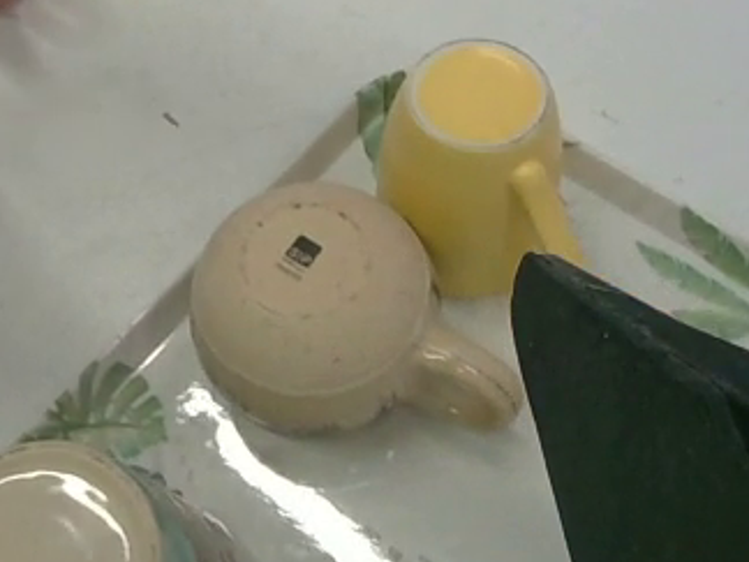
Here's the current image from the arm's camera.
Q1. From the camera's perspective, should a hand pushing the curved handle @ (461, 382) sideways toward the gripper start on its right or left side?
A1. right

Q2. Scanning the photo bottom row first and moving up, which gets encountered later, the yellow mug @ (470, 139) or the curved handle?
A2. the yellow mug

